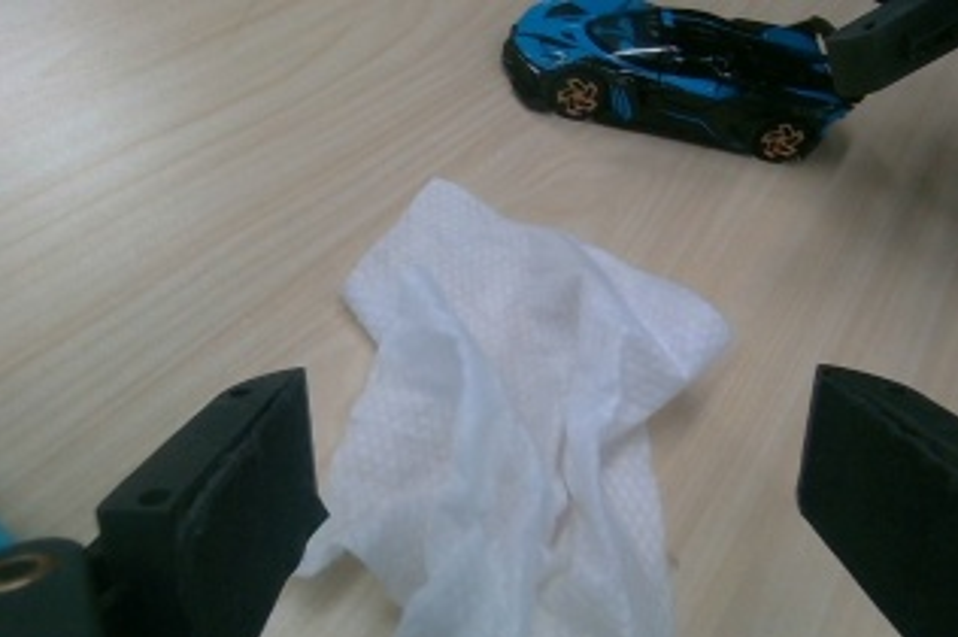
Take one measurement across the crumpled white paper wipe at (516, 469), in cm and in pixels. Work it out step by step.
Real size: about 8.9 cm
Opposite edges: (344, 442), (655, 491)
Size in the image = sqrt((655 - 344)^2 + (491 - 442)^2) = 315 px
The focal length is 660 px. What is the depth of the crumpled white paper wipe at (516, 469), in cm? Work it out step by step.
Distance = focal length * real size / size in the image = 660 * 8.9 / 315 = 18.6 cm
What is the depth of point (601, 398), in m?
0.18
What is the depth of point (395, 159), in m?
0.25
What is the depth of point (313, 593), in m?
0.16
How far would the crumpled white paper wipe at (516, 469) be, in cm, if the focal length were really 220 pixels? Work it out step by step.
Distance = focal length * real size / size in the image = 220 * 8.9 / 315 = 6.2 cm
